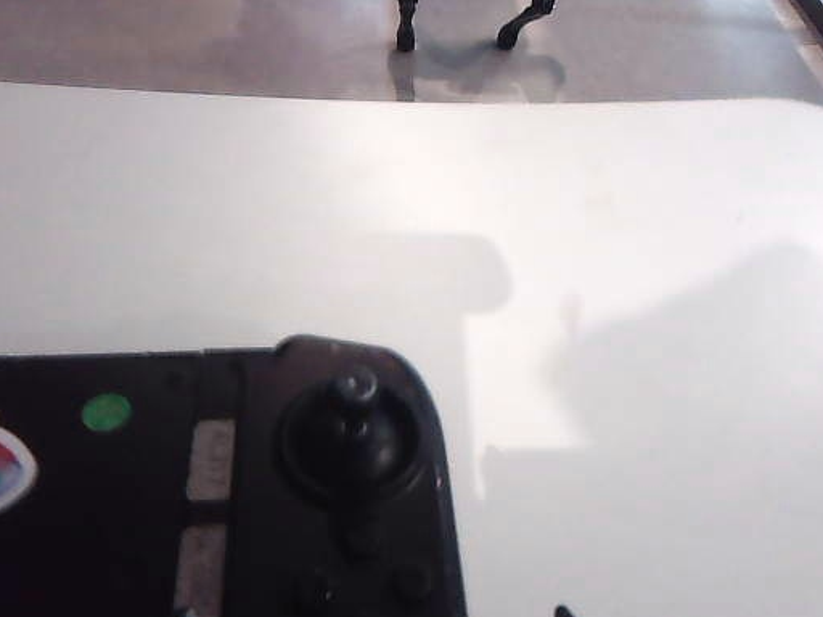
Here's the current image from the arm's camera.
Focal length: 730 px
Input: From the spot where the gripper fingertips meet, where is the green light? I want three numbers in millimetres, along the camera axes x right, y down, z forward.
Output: (-66, -19, 69)
